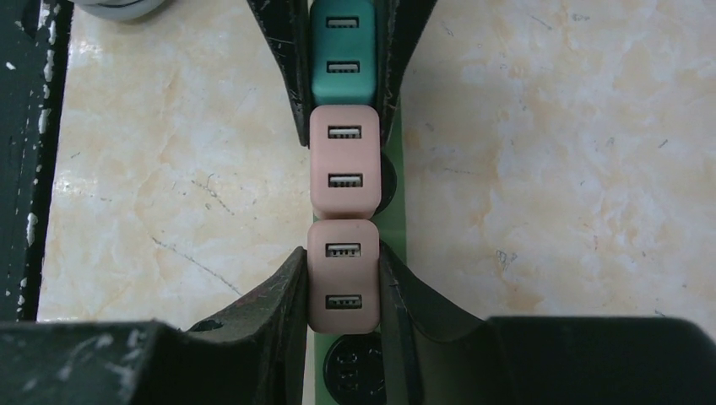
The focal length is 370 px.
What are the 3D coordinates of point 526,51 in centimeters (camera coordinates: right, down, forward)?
(10.2, -9.4, 22.0)

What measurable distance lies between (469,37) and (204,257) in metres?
0.205

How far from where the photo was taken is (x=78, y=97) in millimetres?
217

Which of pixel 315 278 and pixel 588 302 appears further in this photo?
pixel 588 302

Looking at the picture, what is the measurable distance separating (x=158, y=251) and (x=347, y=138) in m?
0.144

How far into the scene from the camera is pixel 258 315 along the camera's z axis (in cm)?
7.9

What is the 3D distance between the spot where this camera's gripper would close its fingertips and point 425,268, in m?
0.076

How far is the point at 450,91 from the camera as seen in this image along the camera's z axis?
8.58 inches

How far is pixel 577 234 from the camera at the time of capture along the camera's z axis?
0.211 m

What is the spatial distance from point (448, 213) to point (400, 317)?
0.140 meters

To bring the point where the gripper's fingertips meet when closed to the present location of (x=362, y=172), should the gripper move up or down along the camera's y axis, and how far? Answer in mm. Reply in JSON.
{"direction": "up", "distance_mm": 32}

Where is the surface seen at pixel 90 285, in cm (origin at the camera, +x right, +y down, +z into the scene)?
(-15.4, 4.7, 20.8)

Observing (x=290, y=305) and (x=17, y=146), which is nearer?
(x=290, y=305)

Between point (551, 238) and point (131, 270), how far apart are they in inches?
9.61

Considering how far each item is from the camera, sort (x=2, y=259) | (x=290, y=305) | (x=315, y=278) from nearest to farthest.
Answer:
(x=290, y=305) → (x=315, y=278) → (x=2, y=259)

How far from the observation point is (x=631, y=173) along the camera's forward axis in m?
0.214

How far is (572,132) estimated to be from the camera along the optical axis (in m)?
0.216

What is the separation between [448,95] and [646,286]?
0.160 metres

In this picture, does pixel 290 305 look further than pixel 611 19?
No

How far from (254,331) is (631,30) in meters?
0.275

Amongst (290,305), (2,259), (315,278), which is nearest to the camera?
(290,305)

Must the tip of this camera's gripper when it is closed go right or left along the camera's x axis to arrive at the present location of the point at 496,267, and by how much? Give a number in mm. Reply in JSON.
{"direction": "right", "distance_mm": 84}

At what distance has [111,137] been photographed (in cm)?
21.5

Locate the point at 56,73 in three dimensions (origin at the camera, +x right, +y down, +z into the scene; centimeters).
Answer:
(-18.2, -7.9, 21.8)

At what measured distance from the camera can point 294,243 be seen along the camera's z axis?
8.29 inches

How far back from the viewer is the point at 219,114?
0.710 ft

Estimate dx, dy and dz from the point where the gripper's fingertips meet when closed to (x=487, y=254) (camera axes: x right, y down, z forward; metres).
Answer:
(0.078, 0.008, 0.061)
